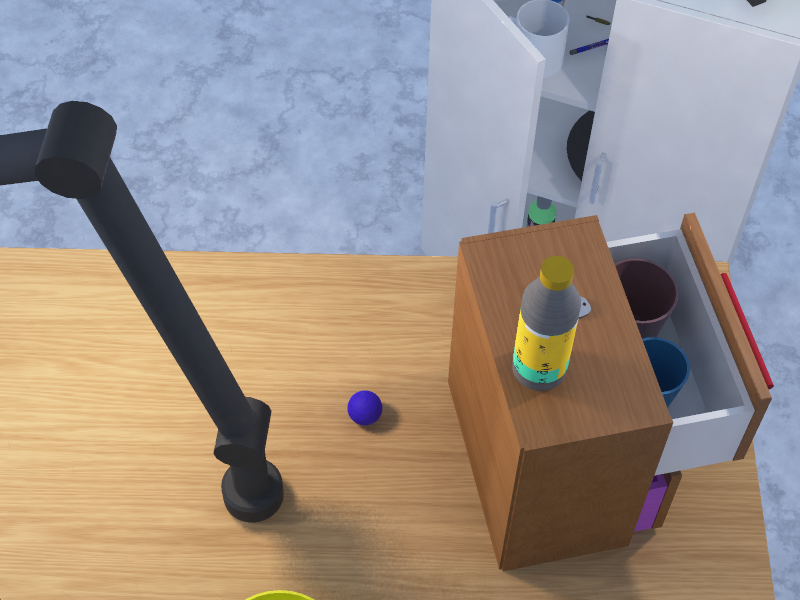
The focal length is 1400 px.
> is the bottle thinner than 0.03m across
No.
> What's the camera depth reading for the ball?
1.69m.
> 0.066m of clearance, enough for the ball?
Yes.
